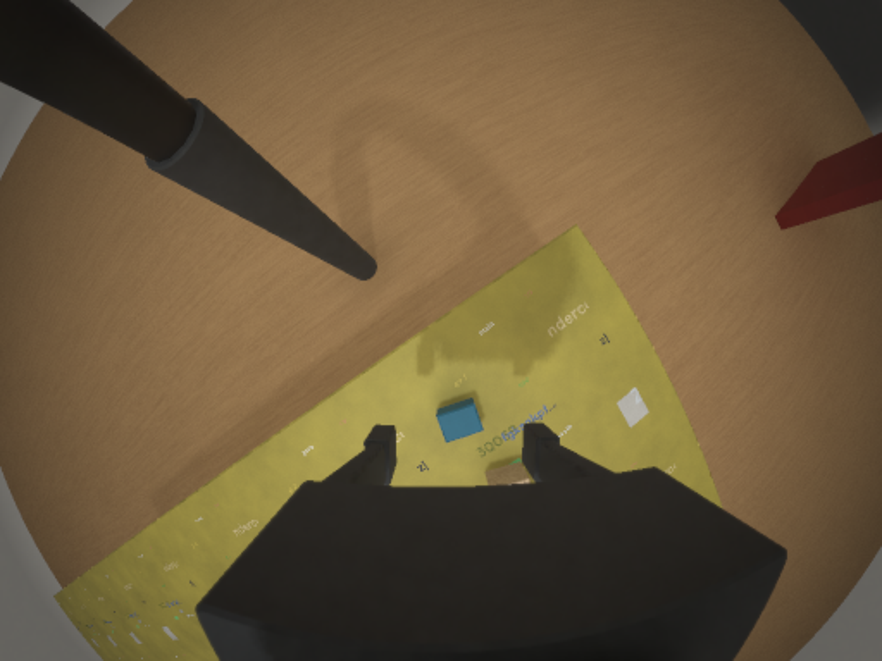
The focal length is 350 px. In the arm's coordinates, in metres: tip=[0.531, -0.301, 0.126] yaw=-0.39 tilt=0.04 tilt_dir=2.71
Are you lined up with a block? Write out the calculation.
Block: at (459, 420)
Where the gripper would land: (456, 399)
Gap right in the image ≈ 0.002 m
Gap up in the image ≈ -0.010 m
Image right, in the arm's axes = (cos(yaw), sin(yaw)) = (cos(-0.39), sin(-0.39)) = (0.925, -0.380)
Image up, in the arm's axes = (-sin(yaw), cos(yaw)) = (0.380, 0.925)
Move = gap right · image right + gap up · image up = 0.002 · (0.925, -0.380) + (-0.010) · (0.380, 0.925) = (-0.002, -0.010) m
Target = tip + move = (0.531, -0.301) + (-0.002, -0.010) = (0.529, -0.311) m
Length of the move = √((-0.002)² + (-0.010)²) = 0.010 m
Lined up (within 0.02 m)? 0.010 < 0.02, so yes
